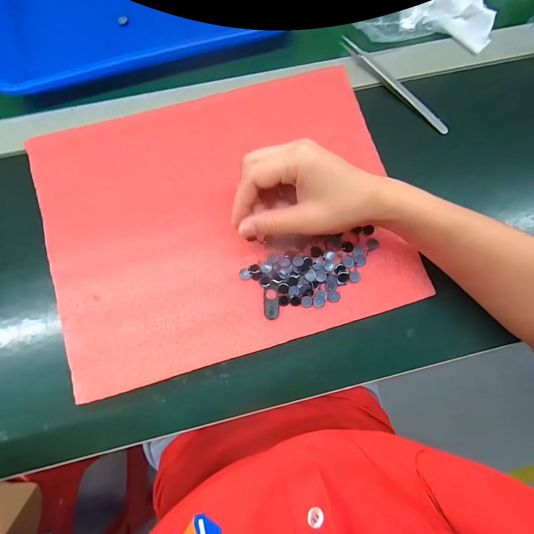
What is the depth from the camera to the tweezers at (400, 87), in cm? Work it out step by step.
Opposite edges: (340, 39), (447, 133)
True span across the view ~ 15.7 cm
Span in the image = sqrt((447 - 340)**2 + (133 - 39)**2) = 142 px
Focal length ~ 300 px
Depth = focal length * true span / span in the image = 300 * 15.7 / 142 = 33.2 cm
